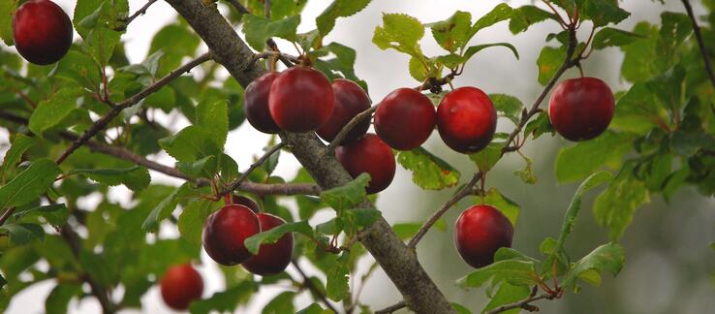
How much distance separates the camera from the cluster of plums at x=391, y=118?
approx. 60.4 centimeters

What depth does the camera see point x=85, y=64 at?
approx. 72.6 centimeters

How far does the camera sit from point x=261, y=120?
approx. 60.9 centimeters

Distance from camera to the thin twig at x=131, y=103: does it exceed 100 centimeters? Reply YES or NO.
NO

